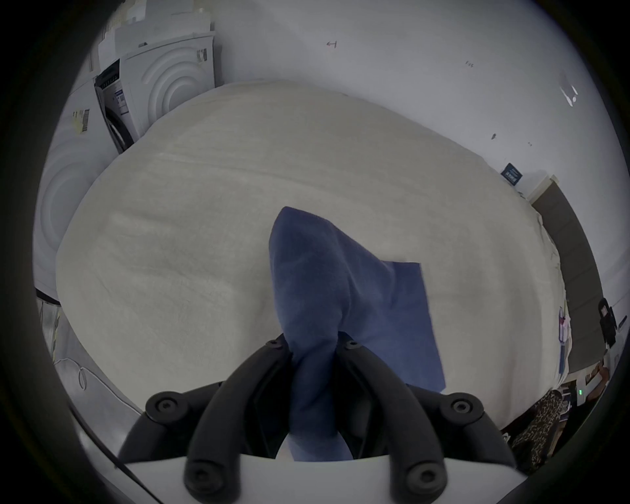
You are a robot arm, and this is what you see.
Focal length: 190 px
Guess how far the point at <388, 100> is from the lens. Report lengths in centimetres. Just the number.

68.1

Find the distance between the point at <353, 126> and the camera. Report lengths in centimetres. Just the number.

44.1

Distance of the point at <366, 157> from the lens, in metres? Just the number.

0.363

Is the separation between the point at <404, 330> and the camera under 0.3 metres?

Yes

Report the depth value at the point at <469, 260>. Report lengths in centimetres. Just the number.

28.1

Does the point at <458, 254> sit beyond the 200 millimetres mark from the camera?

Yes

